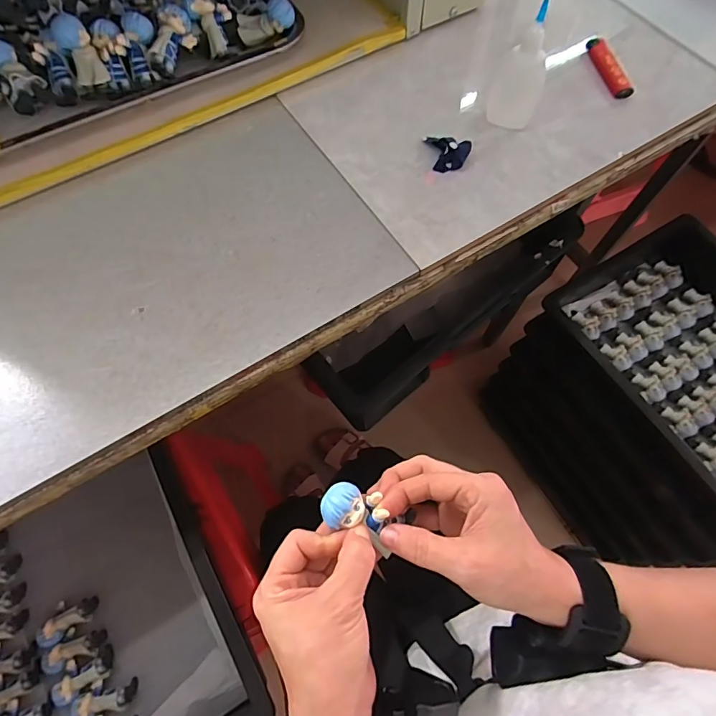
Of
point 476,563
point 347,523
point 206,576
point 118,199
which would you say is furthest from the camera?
point 206,576

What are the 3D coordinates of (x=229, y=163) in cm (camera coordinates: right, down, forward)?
(-12.1, -18.3, 42.3)

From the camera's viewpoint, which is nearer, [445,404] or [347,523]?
[347,523]

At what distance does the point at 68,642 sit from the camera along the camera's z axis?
0.49 meters

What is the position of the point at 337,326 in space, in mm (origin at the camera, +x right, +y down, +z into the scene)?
(-17, -25, 363)

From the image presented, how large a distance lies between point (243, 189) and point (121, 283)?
5.31 inches

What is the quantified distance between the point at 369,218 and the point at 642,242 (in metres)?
0.60

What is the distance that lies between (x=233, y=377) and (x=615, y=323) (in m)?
0.64

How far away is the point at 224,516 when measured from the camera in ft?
1.93

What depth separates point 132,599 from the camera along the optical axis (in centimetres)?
53.8

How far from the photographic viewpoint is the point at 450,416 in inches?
41.14

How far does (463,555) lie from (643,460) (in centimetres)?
52.7

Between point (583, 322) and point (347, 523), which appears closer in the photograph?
point (347, 523)

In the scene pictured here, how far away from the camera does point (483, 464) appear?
1042 millimetres

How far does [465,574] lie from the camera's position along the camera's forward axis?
0.25 meters

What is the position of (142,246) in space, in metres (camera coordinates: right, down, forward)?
(-0.184, -0.095, 0.383)

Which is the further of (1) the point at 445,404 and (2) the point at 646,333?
(1) the point at 445,404

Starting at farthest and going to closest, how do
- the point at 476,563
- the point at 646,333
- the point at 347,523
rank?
the point at 646,333 > the point at 347,523 > the point at 476,563

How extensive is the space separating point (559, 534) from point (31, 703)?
3.137ft

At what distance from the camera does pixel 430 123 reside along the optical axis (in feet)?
1.44

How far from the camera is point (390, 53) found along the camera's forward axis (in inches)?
18.87

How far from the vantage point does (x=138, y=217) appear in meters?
0.39

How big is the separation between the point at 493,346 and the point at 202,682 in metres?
0.92
